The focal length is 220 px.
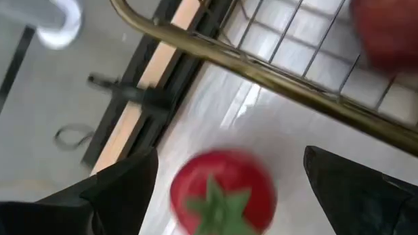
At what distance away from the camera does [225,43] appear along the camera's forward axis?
182 mm

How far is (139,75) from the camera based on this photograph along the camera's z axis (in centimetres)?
18.7

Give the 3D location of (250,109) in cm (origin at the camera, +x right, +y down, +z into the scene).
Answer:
(3.4, -0.7, 18.0)

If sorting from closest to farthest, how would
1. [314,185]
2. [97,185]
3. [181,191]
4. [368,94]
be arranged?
1. [97,185]
2. [314,185]
3. [181,191]
4. [368,94]

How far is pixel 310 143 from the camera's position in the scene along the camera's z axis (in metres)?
0.170

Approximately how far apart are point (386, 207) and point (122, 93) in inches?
6.88

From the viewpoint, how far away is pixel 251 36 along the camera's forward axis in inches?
7.06

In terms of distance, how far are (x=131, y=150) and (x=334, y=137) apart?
16.7 centimetres

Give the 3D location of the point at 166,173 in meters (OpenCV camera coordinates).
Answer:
(-0.039, 0.050, 0.198)

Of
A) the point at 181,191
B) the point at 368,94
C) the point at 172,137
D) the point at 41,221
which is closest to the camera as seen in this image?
the point at 41,221

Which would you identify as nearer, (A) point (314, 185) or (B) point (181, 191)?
(A) point (314, 185)

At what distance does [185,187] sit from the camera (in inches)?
5.27

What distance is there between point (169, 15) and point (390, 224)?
192mm

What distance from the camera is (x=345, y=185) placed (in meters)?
0.077

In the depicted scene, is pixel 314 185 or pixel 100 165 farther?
pixel 100 165

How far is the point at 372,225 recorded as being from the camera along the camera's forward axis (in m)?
0.066

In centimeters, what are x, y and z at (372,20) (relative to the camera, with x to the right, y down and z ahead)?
(9.1, -5.4, 12.0)

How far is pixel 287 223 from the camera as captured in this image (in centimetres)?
17.4

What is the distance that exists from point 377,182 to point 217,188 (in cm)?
8.0

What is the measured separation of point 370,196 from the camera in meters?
0.066

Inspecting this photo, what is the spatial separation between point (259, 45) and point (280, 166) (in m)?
0.099

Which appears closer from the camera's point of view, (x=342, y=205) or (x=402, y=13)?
(x=342, y=205)

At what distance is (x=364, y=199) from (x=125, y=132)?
17.2 centimetres
